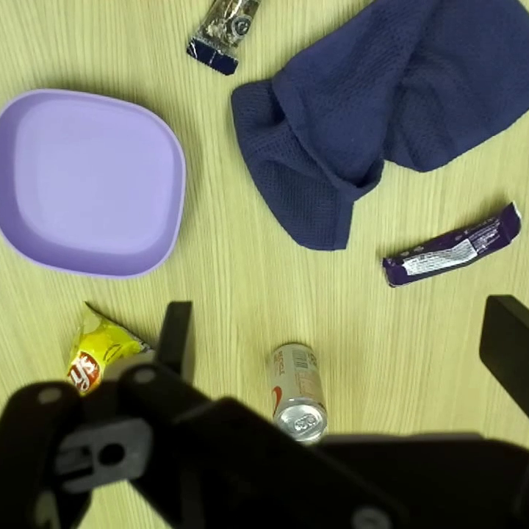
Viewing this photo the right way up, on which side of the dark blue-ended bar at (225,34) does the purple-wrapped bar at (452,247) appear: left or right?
Right.
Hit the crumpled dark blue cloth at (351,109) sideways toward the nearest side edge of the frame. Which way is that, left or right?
Right.
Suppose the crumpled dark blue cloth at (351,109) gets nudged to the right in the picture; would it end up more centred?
No.
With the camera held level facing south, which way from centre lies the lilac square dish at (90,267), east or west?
East.
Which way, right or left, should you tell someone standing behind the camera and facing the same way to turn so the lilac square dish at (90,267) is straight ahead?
Left.
